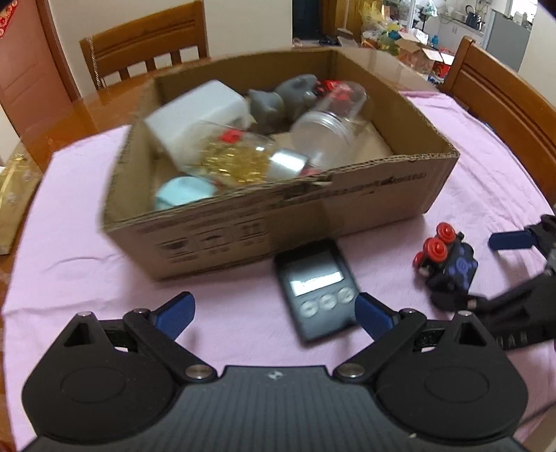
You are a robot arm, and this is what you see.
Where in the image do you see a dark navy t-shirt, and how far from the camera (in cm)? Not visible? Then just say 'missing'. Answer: missing
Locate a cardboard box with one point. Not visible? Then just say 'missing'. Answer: x=382, y=194
